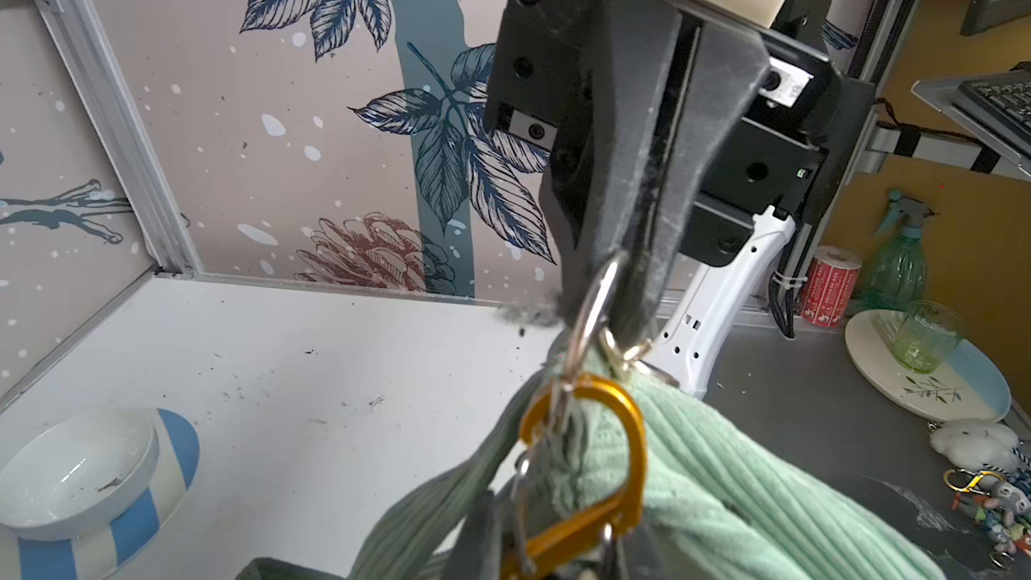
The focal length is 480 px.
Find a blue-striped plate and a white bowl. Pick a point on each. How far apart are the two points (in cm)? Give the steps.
Blue-striped plate: pixel (1, 574), depth ≈ 43.7 cm
White bowl: pixel (77, 476), depth ≈ 48.5 cm
Offset in the image plane ≈ 6.6 cm
Depth offset = 48.5 − 43.7 = 4.8 cm
Total distance = √(offset in the image plane² + depth offset²) = √(6.6² + 4.8²) = 8.2 cm
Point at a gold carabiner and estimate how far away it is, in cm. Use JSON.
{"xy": [570, 539], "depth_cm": 7.8}
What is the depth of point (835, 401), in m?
0.657
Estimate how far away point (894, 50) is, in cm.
57.1
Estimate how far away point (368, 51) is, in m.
0.639
